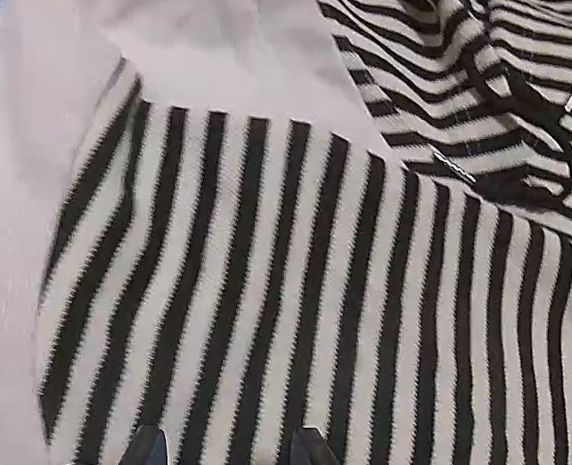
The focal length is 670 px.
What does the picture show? A black and white striped garment with dark cords is laid out on a pale surface, with two dark gripper tips at the bottom edge.
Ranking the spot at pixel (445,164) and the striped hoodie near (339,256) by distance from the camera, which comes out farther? The spot at pixel (445,164).
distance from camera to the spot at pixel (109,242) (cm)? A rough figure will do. ~22 centimeters.
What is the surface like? Pale, whitish and fabric-like
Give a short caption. Striped garment on pale fabric
